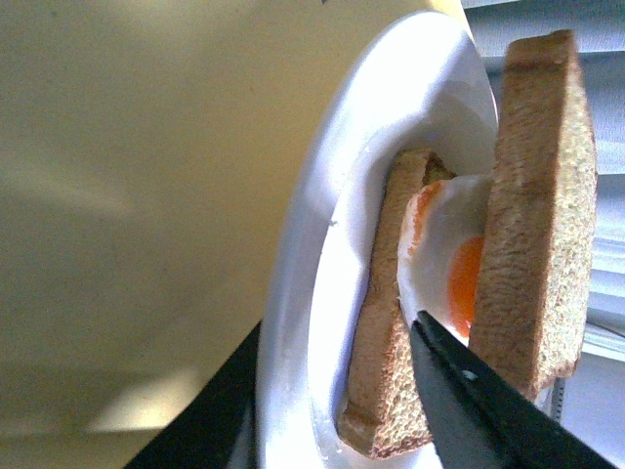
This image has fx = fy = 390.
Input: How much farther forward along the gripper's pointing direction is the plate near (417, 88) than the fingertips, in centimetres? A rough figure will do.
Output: 6
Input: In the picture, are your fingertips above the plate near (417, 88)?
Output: no
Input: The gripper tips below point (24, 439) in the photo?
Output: no
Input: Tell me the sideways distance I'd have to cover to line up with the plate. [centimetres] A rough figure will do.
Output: right by 3
